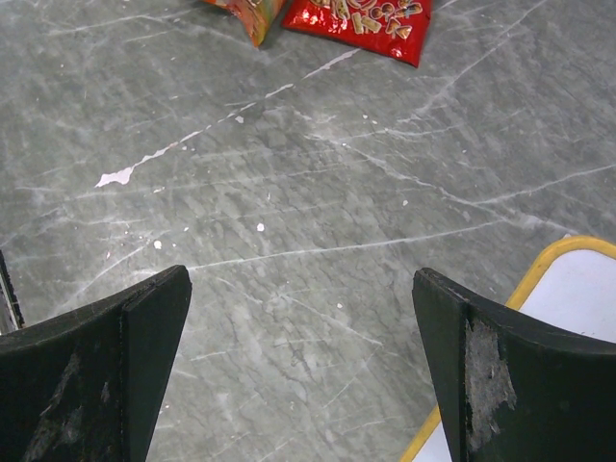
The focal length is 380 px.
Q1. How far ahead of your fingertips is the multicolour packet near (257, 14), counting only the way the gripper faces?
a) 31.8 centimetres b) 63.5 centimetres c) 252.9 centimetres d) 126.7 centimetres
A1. a) 31.8 centimetres

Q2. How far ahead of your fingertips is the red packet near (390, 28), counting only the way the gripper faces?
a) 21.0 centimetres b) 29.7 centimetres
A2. b) 29.7 centimetres

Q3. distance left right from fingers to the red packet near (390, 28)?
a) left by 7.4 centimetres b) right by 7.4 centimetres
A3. b) right by 7.4 centimetres

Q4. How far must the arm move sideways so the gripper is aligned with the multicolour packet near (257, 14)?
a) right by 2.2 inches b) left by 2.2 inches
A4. b) left by 2.2 inches

